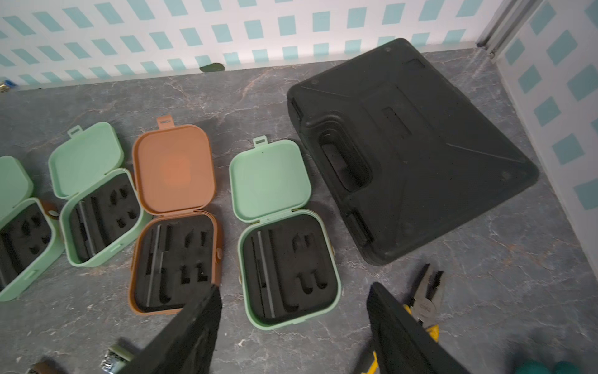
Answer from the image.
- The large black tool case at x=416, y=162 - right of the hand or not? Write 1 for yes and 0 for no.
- 1
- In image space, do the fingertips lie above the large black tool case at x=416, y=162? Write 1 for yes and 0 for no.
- 0.
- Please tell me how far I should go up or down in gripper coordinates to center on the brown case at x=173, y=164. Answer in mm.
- The TCP, moving up or down in the end effector's frame to center on the brown case at x=173, y=164, needs to go 21 millimeters down.
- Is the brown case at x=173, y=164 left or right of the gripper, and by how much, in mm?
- 168 millimeters left to line up with the brown case at x=173, y=164.
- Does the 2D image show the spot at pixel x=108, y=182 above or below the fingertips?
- The spot at pixel x=108, y=182 appears above the fingertips in the 2D image.
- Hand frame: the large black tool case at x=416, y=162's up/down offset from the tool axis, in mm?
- Approximately 5 millimeters up.
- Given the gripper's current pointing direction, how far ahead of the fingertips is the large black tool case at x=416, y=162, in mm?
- 147 millimeters ahead.
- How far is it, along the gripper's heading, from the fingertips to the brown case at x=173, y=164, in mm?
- Looks like 204 millimeters.
